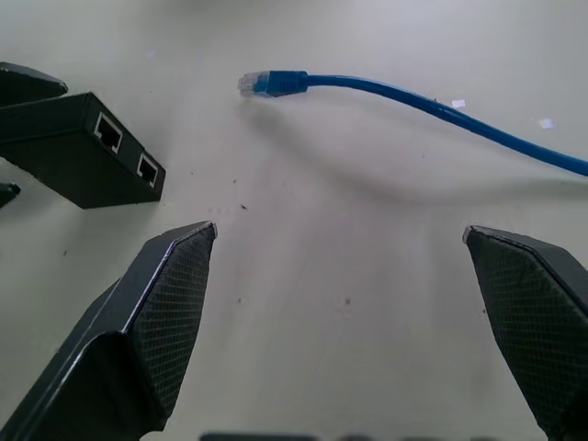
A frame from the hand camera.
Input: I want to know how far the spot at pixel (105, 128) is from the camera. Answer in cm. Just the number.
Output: 14.7
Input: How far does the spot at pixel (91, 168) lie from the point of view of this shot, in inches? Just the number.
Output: 6.1
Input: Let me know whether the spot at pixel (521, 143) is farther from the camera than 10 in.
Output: No
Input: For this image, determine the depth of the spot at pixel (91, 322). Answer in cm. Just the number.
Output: 5.9
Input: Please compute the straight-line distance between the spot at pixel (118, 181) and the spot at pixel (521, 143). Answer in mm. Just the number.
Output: 171
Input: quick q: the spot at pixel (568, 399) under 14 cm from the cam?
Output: Yes
